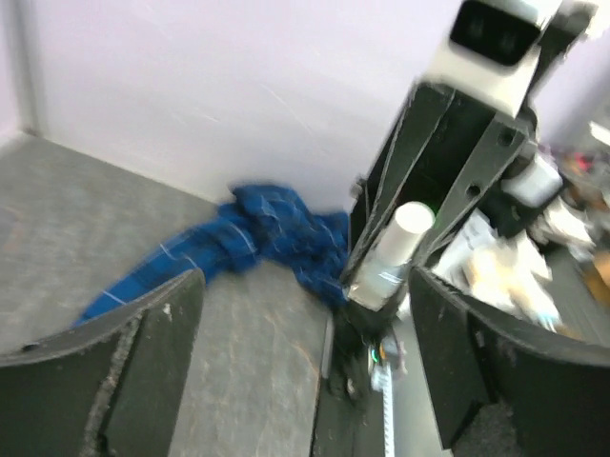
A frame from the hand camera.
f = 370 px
Which side of centre would the white cap @ (412, 221) appear on in a copy of this photo wrongly mirrored left-to-right once, right or left?
Answer: left
Turned upside down, would this picture show the white cap @ (412, 221) on the gripper's left?
Answer: yes
